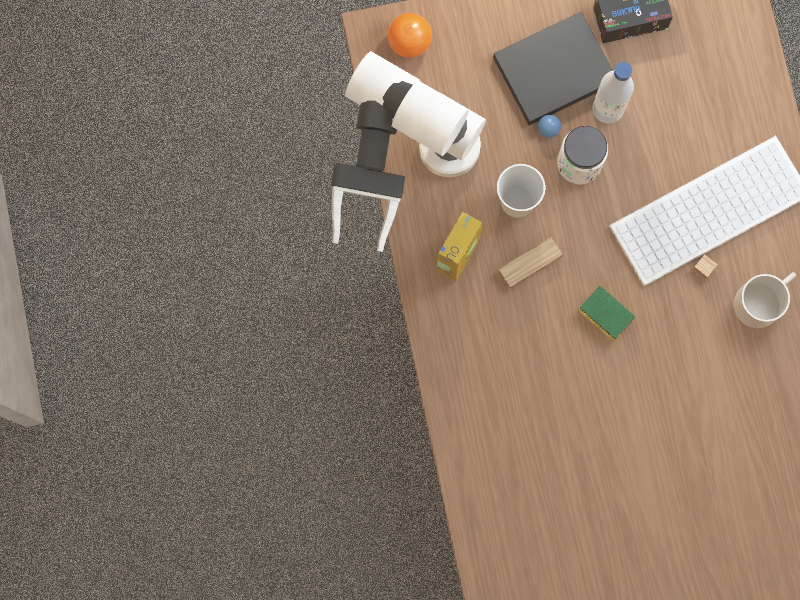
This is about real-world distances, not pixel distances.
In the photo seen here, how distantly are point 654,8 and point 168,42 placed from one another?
1494mm

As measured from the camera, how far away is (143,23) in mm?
4124

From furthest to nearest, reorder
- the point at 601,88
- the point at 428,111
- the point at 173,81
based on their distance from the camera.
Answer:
1. the point at 173,81
2. the point at 601,88
3. the point at 428,111

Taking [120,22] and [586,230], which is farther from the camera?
[120,22]

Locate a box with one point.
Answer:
[553,68]

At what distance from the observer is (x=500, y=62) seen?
3082mm

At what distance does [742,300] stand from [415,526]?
1.236 meters

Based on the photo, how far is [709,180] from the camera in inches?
120.09

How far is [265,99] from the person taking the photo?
13.407ft

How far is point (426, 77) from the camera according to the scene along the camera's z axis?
3107 mm

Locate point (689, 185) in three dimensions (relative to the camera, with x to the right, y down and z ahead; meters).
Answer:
(0.537, -0.213, 3.052)

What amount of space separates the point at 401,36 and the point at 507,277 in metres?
0.488

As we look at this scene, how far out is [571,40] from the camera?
3.088m

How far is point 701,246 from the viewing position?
302.9 cm

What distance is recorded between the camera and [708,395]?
9.836 feet

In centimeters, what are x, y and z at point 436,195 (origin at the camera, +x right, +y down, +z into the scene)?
(6.8, -19.5, 306.8)

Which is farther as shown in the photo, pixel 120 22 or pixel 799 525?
pixel 120 22

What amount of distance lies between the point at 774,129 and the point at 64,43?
6.180 feet
